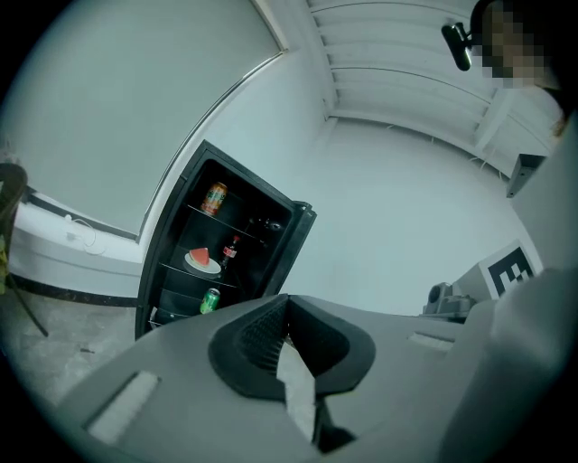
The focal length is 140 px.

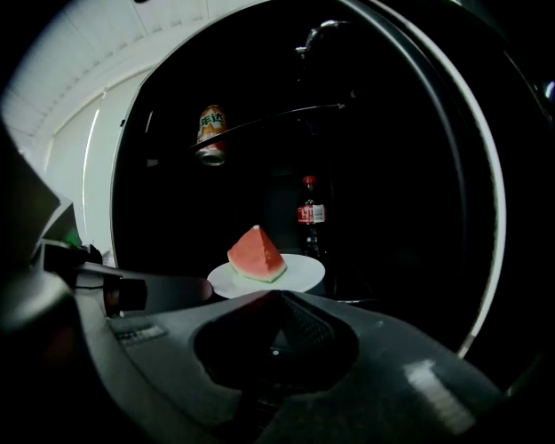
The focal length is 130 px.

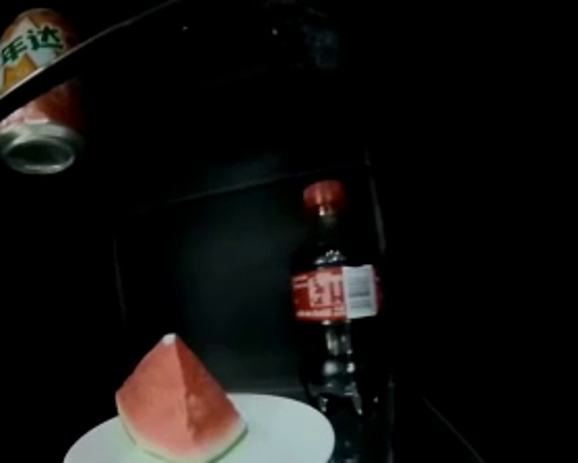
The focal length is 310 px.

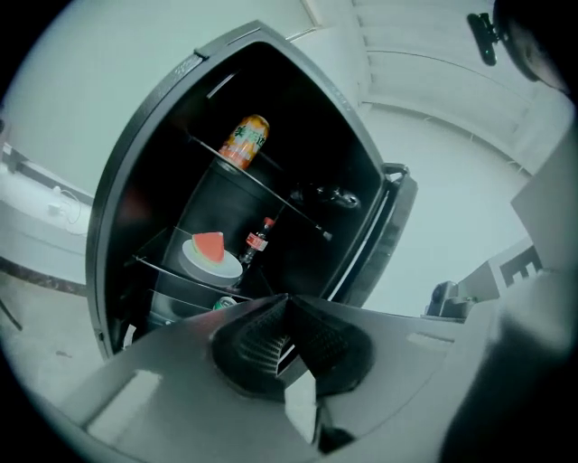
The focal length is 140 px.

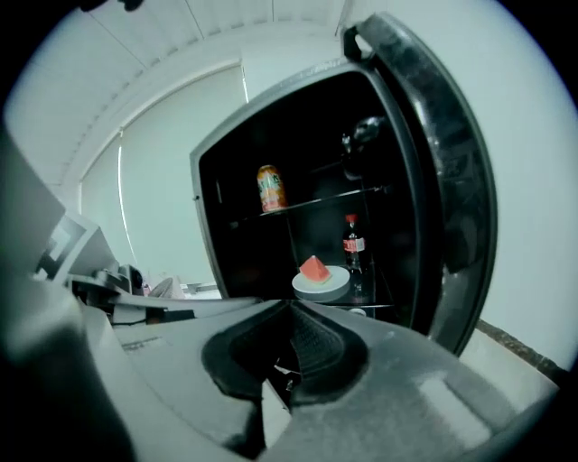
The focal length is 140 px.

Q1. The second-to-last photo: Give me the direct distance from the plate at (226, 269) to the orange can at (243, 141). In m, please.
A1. 0.263 metres.

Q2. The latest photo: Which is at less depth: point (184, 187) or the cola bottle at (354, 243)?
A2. The cola bottle at (354, 243).

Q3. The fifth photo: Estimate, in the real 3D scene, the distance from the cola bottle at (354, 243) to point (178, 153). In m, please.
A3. 1.404 metres.

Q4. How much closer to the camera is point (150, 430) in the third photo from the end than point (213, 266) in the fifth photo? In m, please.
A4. 0.129 metres.

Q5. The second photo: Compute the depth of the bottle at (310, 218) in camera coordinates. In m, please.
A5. 0.228 metres.

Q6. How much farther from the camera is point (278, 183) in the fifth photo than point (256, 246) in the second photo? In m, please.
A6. 0.142 metres.

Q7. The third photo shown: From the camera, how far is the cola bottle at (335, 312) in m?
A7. 0.186 metres.

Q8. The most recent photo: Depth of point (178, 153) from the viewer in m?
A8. 0.868 metres.

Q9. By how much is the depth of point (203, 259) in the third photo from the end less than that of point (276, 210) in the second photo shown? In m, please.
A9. 0.051 metres.

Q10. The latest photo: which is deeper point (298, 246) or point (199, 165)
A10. Point (298, 246).

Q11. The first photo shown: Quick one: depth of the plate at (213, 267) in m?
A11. 0.492 metres.

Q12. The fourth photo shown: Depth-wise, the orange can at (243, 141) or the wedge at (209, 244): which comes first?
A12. The orange can.

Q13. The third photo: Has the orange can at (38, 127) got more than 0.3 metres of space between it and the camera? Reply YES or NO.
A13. NO.

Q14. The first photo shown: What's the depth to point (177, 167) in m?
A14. 0.626 metres.

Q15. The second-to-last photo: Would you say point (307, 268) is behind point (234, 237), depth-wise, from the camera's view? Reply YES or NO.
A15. NO.

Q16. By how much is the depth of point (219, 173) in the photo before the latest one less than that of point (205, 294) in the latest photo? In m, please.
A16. 0.612 metres.

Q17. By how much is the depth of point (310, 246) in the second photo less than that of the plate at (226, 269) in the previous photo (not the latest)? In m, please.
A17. 0.046 metres.

